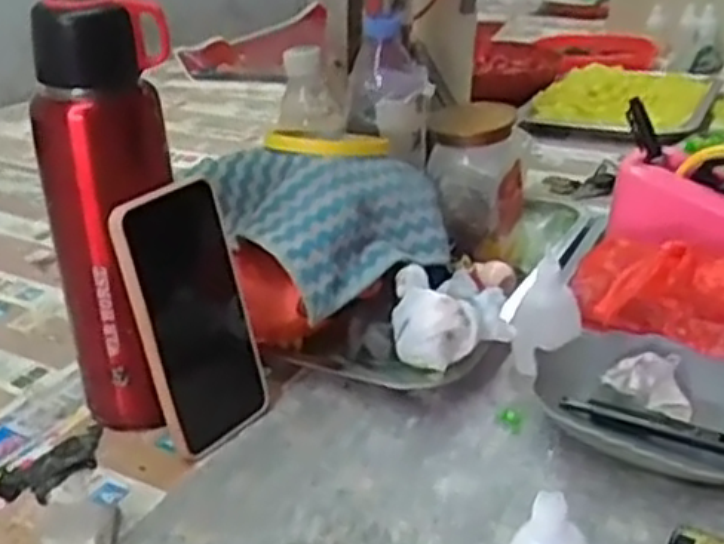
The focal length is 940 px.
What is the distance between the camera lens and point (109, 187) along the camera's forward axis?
53.7 centimetres

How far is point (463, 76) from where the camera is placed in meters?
1.069

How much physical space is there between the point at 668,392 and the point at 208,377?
31.4cm

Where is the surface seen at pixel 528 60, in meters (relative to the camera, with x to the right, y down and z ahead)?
(0.233, -0.296, 1.315)

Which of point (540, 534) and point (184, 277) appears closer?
point (540, 534)

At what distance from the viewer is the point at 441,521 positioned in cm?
51.0

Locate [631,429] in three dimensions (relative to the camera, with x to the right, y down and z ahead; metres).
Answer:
(0.161, 0.094, 0.565)

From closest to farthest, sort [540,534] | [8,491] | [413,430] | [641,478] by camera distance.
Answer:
1. [540,534]
2. [8,491]
3. [641,478]
4. [413,430]

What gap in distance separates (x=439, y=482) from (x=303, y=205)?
0.206 meters

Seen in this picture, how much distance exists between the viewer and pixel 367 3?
33.28 inches

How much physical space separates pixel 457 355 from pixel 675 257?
0.153 meters

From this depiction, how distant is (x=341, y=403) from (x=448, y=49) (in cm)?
52.0

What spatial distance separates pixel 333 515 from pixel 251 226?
20.1cm

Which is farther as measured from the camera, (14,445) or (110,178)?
(14,445)

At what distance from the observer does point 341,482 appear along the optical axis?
54.6 centimetres

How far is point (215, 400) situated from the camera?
638 millimetres

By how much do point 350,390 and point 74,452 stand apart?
0.656 feet

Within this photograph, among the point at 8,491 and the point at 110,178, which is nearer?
the point at 8,491

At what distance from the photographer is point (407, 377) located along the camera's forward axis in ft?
2.059

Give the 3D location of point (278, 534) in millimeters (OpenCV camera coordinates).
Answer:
(-45, 142, 505)

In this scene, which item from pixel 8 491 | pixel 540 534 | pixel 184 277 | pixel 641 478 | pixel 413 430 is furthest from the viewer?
pixel 184 277

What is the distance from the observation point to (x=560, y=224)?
0.818 m

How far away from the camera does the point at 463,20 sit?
95.1 cm
